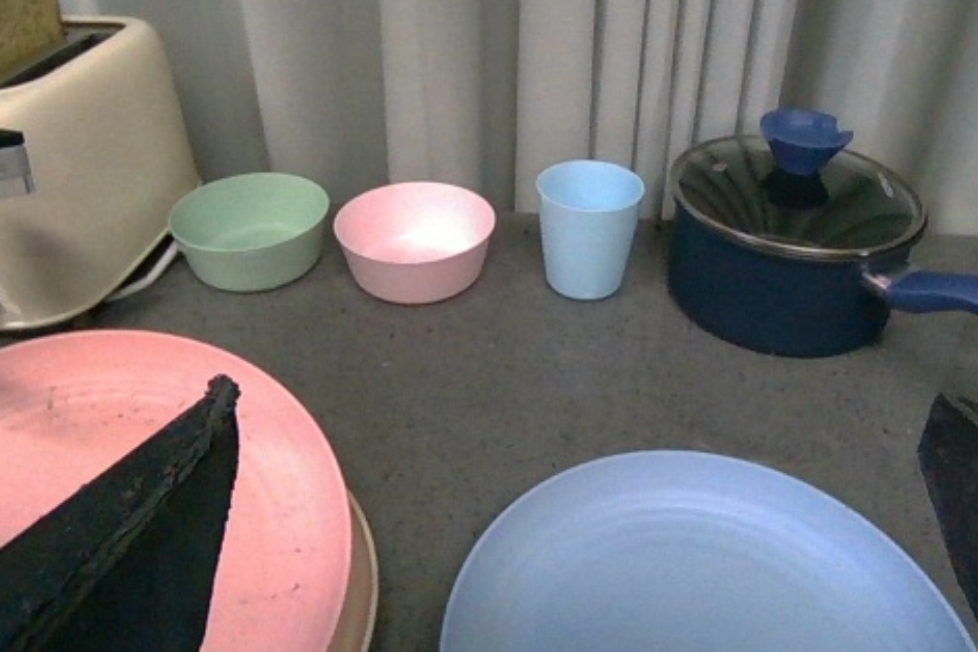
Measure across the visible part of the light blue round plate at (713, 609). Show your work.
True size ≈ 21.4 cm
Edge pixels: (455, 585), (933, 585)
Size in pixels = 933 − 455 = 478 px
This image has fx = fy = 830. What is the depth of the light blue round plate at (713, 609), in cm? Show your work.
Depth = focal length × true size ÷ size in pixels = 830 × 21.4 ÷ 478 = 37.2 cm
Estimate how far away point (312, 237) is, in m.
0.608
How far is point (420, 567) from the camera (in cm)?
40.2
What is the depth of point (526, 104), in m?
0.669
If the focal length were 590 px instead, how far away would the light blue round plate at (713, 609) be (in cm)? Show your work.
Depth = focal length × true size ÷ size in pixels = 590 × 21.4 ÷ 478 = 26.4 cm
